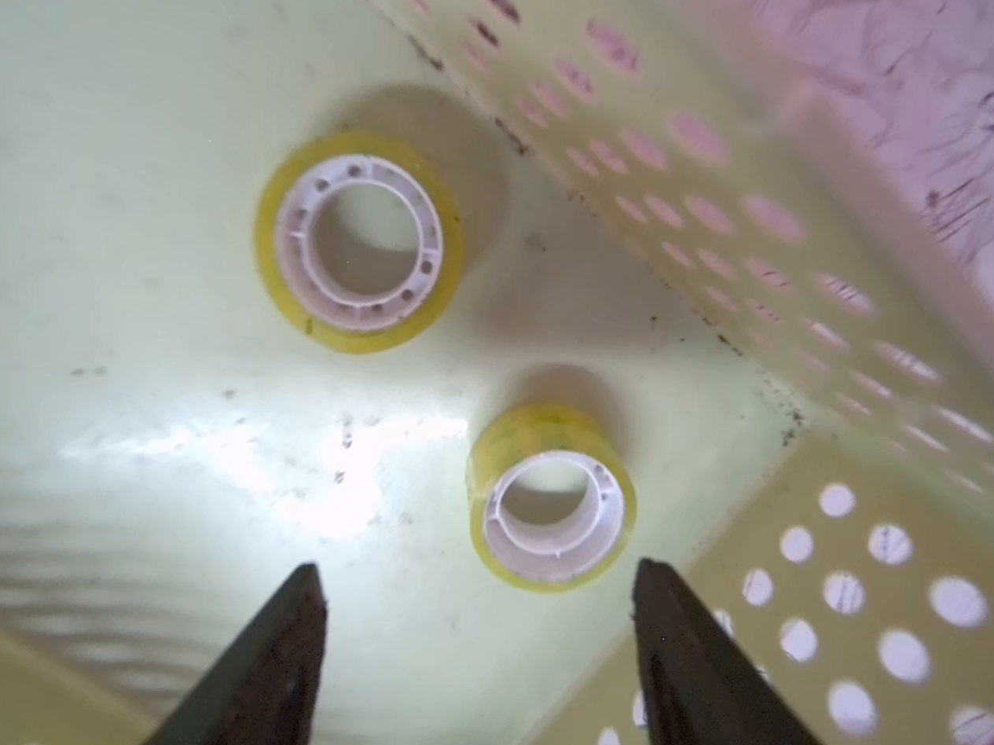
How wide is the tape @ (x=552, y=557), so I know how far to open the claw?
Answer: I'd put it at 4.2 cm.
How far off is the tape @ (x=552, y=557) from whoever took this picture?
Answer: 14.5 cm, roughly.
